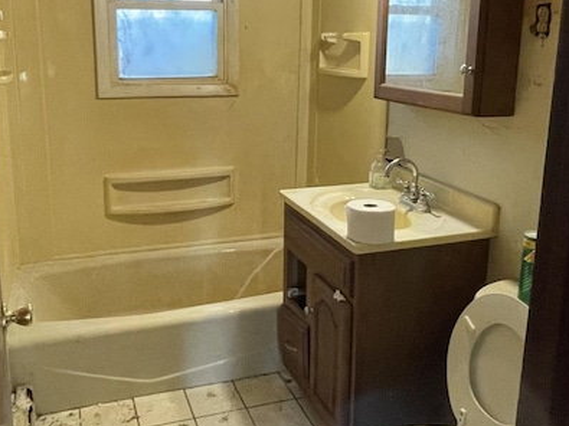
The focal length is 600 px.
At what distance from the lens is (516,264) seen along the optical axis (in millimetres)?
1911

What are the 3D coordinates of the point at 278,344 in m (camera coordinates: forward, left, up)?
(2.66, 0.03, -0.57)

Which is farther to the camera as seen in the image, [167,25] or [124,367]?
[167,25]

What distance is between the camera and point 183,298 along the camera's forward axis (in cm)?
320

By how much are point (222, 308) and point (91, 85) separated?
4.14 ft

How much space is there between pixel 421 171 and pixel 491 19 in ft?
2.44

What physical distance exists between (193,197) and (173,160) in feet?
0.78

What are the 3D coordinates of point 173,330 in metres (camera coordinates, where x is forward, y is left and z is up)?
(2.48, 0.46, -0.48)

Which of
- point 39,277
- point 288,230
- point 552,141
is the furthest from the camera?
point 39,277

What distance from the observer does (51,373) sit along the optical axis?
2353 mm

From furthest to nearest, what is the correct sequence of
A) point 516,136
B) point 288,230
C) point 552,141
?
point 288,230, point 516,136, point 552,141

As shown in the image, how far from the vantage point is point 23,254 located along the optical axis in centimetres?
297

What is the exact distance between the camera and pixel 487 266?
202 cm

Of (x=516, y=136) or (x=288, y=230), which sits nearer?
(x=516, y=136)

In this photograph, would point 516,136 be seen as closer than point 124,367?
Yes

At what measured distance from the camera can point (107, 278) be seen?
3043mm

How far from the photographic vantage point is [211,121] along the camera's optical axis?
3104 mm

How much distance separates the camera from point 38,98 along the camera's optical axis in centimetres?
277

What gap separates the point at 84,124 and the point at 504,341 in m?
2.15

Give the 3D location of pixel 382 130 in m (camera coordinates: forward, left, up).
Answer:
(2.58, -0.42, 0.36)

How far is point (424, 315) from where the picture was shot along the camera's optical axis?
6.47 feet

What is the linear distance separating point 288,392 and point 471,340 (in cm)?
106

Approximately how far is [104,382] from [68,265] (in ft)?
2.53
